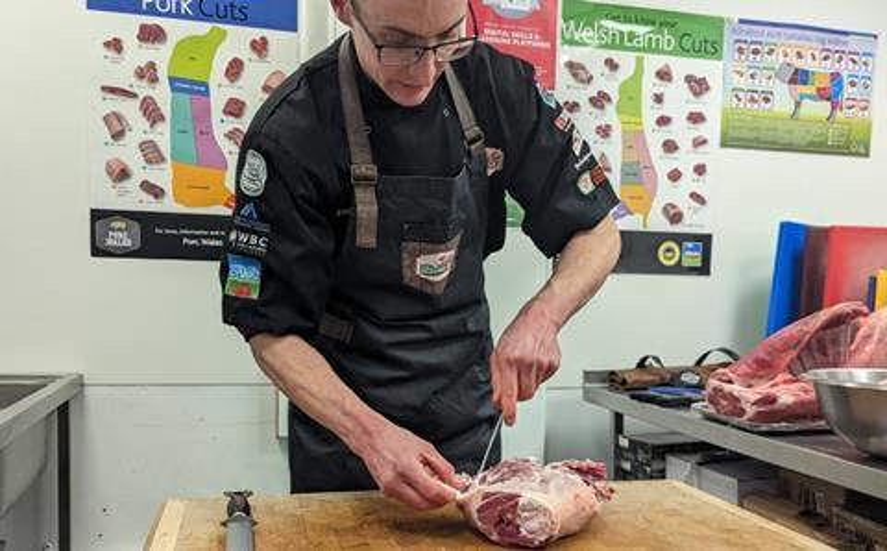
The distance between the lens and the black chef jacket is 6.2 feet.
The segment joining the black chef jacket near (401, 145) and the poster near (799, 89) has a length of 5.1 feet.
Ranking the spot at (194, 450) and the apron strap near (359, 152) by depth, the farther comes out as the spot at (194, 450).
